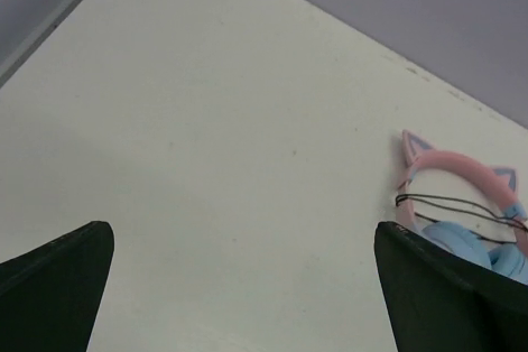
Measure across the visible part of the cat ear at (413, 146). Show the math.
Physical span: about 3.8 cm
Edge pixels: (402, 131), (419, 155)
Span in the image = sqrt((419 - 402)^2 + (155 - 131)^2) = 29 px
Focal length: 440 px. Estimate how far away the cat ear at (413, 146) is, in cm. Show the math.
Distance = focal length * physical span / span in the image = 440 * 3.8 / 29 = 57.7 cm
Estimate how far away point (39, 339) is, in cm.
10.1
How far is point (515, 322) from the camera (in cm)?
6.8
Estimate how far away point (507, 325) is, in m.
0.071
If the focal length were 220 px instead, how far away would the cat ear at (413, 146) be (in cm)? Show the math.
Distance = focal length * physical span / span in the image = 220 * 3.8 / 29 = 28.8 cm
